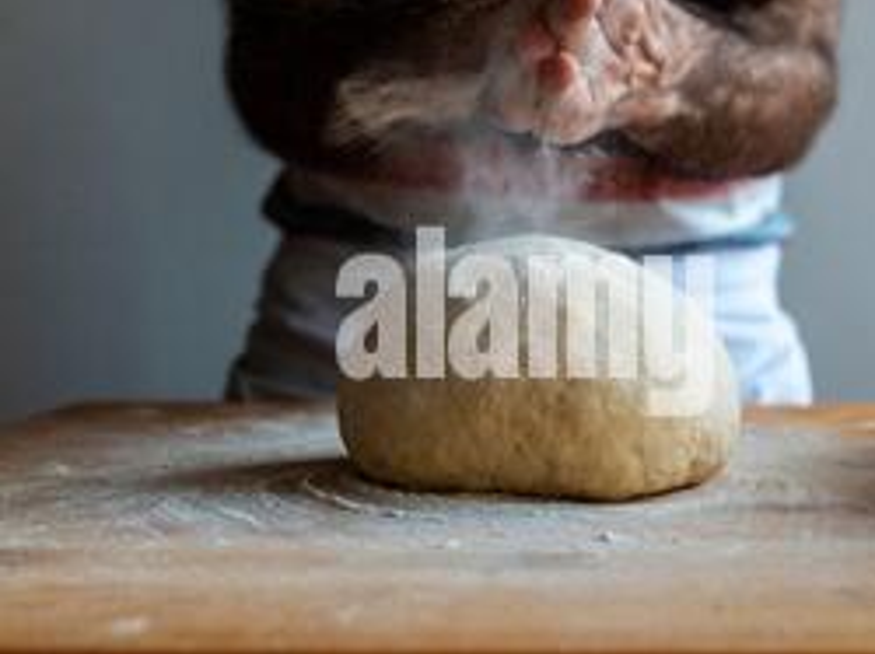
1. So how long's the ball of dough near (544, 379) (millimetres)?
Estimated 210 millimetres.
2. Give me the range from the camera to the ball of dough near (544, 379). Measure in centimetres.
124.8 centimetres or so.
